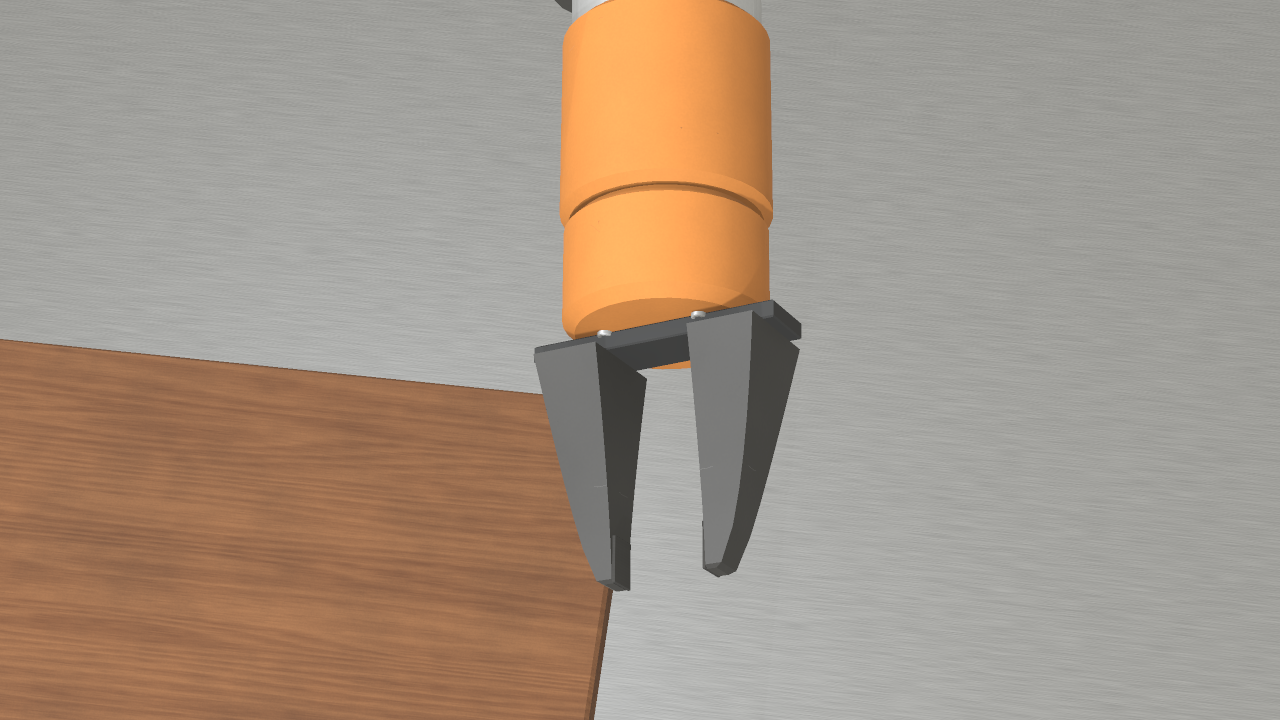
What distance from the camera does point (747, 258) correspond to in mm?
799

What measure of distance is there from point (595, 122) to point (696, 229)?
53 millimetres

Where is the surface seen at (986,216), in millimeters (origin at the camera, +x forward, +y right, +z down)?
(2006, 278, -115)

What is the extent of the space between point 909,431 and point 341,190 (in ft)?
1.649

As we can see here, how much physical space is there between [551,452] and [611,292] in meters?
0.390

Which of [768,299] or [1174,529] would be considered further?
[1174,529]

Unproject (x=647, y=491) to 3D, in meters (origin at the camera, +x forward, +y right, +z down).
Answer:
(1.874, 0.006, 0.099)

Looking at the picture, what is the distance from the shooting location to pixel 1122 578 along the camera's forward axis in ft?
6.005

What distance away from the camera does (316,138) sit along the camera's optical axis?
6.746ft

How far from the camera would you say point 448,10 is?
2128 millimetres

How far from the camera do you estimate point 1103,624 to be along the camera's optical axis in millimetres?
1810

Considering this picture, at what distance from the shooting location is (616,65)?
32.10 inches

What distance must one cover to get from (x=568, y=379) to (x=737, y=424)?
2.47 inches

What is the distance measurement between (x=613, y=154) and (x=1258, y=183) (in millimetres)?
1321

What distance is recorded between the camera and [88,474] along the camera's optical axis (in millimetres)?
1168

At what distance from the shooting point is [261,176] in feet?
6.680

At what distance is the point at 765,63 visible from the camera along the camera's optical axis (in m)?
0.837

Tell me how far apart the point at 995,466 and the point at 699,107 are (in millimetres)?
1116

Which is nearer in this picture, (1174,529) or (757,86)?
(757,86)

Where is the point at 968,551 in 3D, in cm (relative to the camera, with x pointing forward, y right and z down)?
(184.4, 24.2, 14.1)
